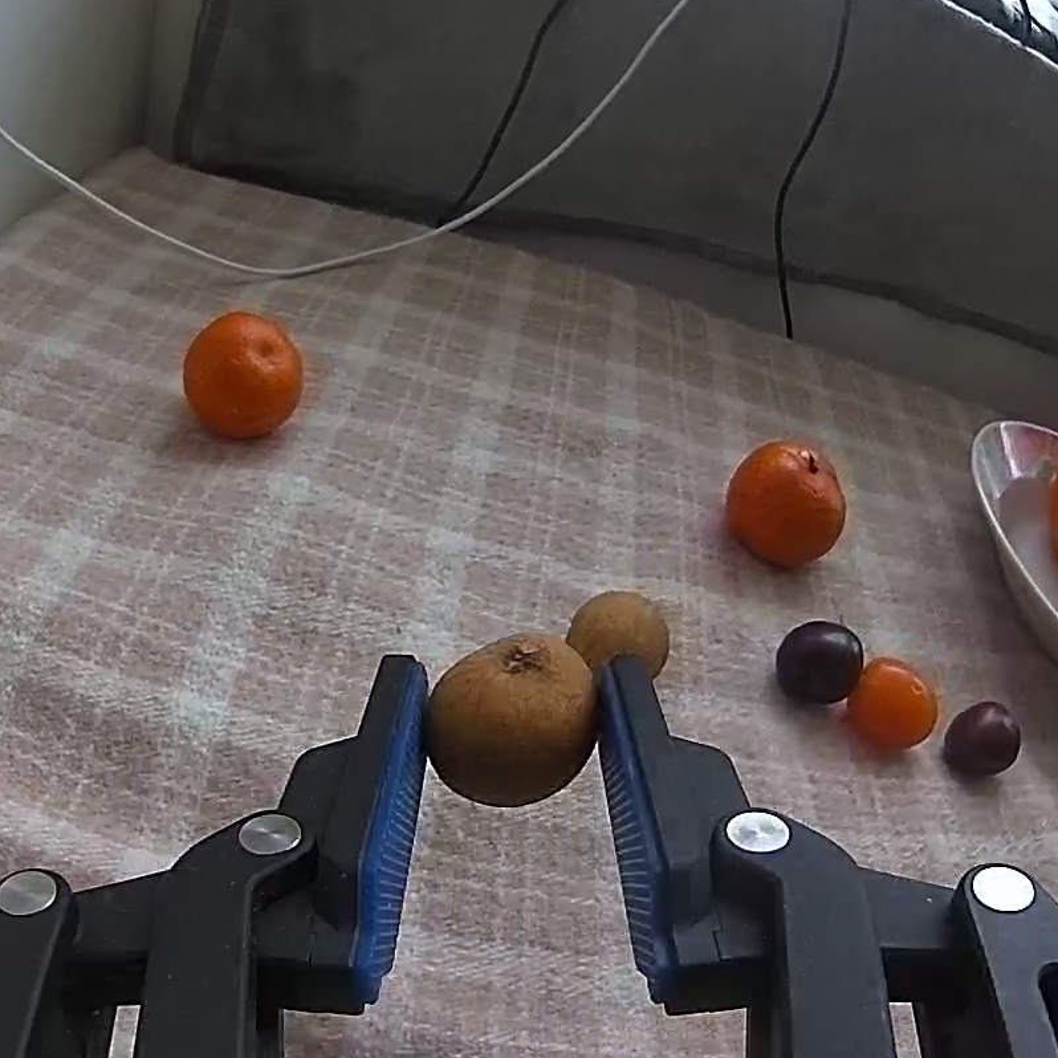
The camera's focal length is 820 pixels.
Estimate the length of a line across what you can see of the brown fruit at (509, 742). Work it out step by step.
Physical size ≈ 2.4 cm
Opposite edges: (506, 638), (512, 805)
Apparent size = sqrt((512 - 506)^2 + (805 - 638)^2) = 167 px
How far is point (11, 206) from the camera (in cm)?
28.2
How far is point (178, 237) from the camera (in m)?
0.313
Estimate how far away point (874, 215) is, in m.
0.394
